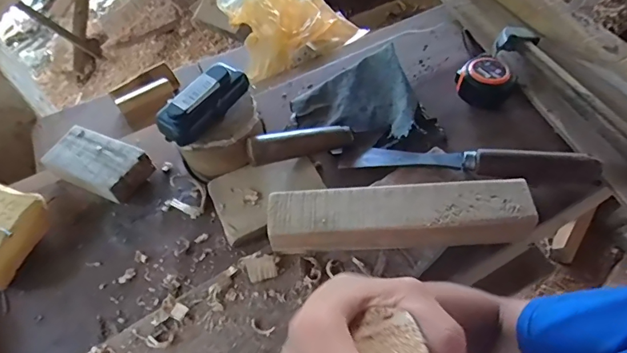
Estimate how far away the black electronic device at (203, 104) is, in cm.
46.3
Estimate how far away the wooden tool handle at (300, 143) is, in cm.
49.2
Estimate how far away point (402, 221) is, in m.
0.394
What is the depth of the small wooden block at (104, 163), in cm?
51.6
